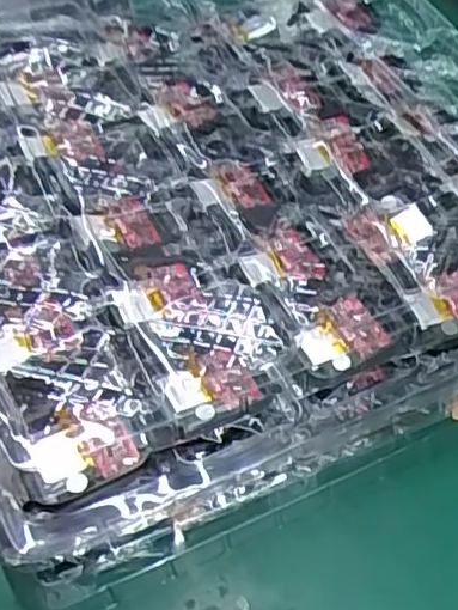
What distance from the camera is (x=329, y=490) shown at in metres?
0.299

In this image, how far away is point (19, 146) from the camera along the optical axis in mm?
345

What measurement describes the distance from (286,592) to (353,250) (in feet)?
0.480

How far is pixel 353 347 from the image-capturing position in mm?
282

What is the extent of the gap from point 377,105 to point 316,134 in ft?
0.128

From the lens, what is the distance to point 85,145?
0.350m

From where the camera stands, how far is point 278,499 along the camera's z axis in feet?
0.964

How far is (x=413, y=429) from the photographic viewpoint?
30.3 centimetres

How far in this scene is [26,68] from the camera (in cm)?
37.6

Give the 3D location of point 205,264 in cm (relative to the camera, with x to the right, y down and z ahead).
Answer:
(-0.8, -1.4, 29.9)

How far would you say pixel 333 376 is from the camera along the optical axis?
0.280m

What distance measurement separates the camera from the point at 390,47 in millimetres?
400

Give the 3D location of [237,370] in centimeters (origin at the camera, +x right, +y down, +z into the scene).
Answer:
(0.4, 2.6, 27.7)

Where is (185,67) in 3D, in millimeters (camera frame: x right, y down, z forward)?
(-18, -112, 387)
